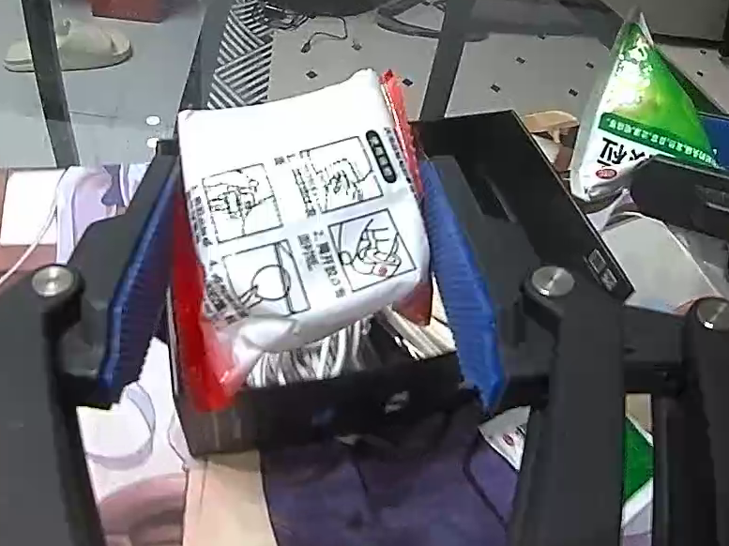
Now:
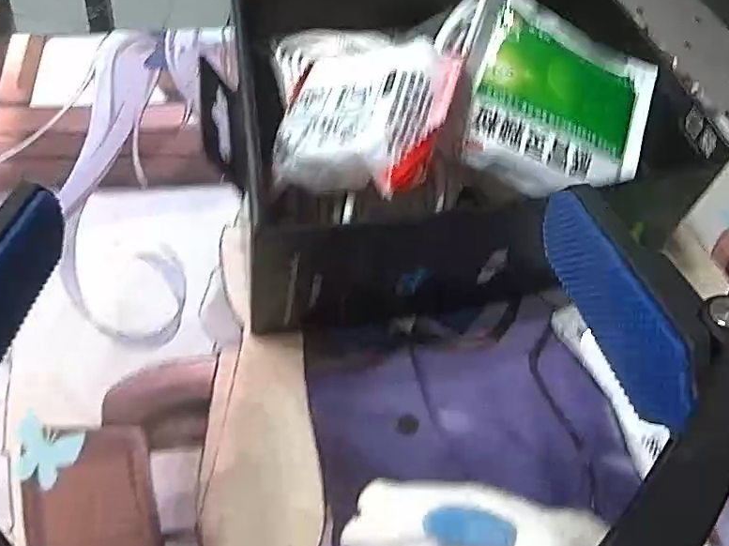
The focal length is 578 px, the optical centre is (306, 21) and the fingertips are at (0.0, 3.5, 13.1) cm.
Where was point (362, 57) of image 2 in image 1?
[288, 203]
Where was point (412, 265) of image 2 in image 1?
[322, 407]
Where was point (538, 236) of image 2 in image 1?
[457, 373]
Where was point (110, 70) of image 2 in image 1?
[70, 206]
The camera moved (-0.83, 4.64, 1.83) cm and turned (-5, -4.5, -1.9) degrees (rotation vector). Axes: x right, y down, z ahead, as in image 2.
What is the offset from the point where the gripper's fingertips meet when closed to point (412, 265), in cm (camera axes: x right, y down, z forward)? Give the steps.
In image 1: (322, 407)
Lens distortion: too large to triangulate
Estimated depth ≈ 16.1 cm
Right of the camera ≈ 3.2 cm
Down from the camera ≈ 7.4 cm
From the fingertips = (right, down, depth) - fingertips = (3.2, 7.4, 16.1) - (0.0, 3.5, 13.1) = (3.2, 3.9, 3.0) cm
If I closed now, would that point be between the fingertips? no
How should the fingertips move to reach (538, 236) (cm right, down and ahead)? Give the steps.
In image 1: (457, 373)
Lens distortion: too large to triangulate
Estimated depth ≈ 16.7 cm
Right of the camera ≈ 7.5 cm
Down from the camera ≈ 7.0 cm
From the fingertips = (right, down, depth) - fingertips = (7.5, 7.0, 16.7) - (0.0, 3.5, 13.1) = (7.5, 3.5, 3.6) cm
If I closed now, would that point be between the fingertips? no
